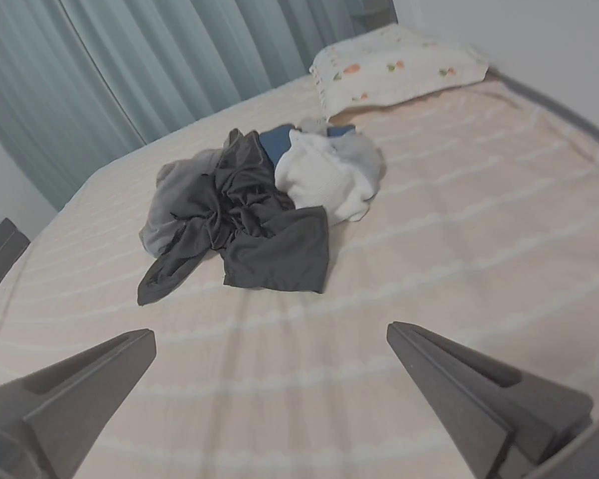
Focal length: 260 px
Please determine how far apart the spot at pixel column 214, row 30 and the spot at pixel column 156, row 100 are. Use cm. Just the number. 58.8
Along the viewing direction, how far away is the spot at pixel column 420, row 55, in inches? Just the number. 20.2
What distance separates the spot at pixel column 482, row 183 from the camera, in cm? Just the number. 33.2
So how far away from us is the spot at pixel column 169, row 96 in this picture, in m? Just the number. 1.317
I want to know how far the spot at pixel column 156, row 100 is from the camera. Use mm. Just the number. 1325
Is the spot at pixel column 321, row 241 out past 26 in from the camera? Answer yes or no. no
